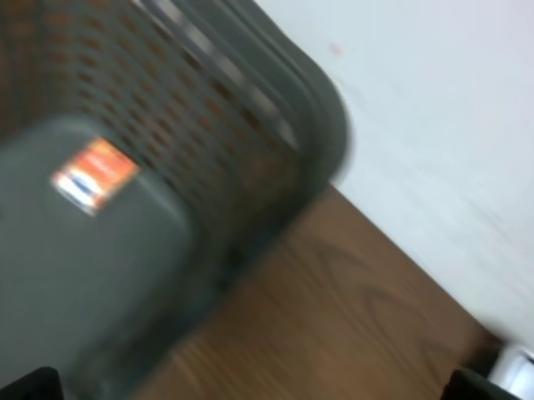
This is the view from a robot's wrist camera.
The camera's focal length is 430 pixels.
distance from camera to the small orange box? Tell me briefly. 47.2 centimetres or so.
What does the small orange box measure across? Tell me briefly. I'd put it at 7.8 centimetres.
